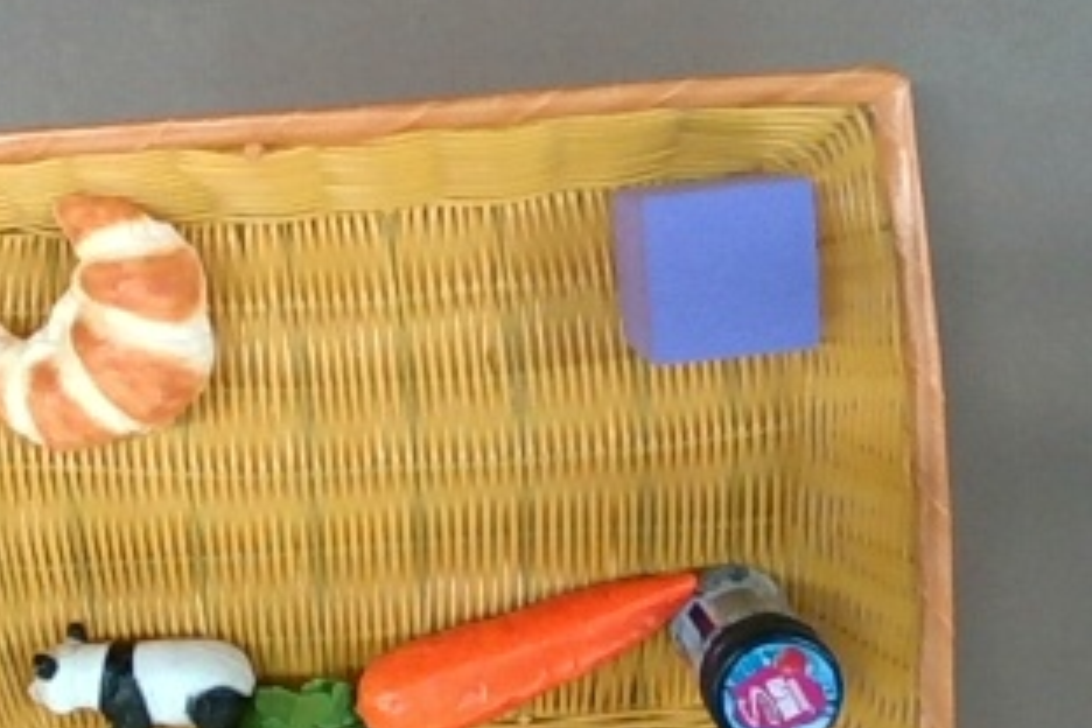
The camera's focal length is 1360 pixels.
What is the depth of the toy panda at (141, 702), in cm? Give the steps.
Real size ≈ 8.8 cm
Edges: (29, 689), (244, 714)
Size in the image = √((244 − 29)² + (714 − 689)²) = 216 px
Distance from the camera = focal length × real size / size in the image = 1360 × 8.8 / 216 = 55.4 cm
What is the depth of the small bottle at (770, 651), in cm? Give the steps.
Real size ≈ 4.4 cm
Edges: (701, 686), (814, 630)
Size in the image = √((814 − 701)² + (686 − 630)²) = 126 px
Distance from the camera = focal length × real size / size in the image = 1360 × 4.4 / 126 = 47.5 cm
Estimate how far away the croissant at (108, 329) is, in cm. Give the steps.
Real size ≈ 9.7 cm
Edges: (35, 443), (174, 229)
Size in the image = √((174 − 35)² + (443 − 229)²) = 255 px
Distance from the camera = focal length × real size / size in the image = 1360 × 9.7 / 255 = 51.7 cm
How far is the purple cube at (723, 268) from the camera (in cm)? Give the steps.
Real size ≈ 7.1 cm
Edges: (617, 280), (815, 258)
Size in the image = √((815 − 617)² + (280 − 258)²) = 199 px
Distance from the camera = focal length × real size / size in the image = 1360 × 7.1 / 199 = 48.5 cm
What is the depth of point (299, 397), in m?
0.55
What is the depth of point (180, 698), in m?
0.54
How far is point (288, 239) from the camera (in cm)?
54.3
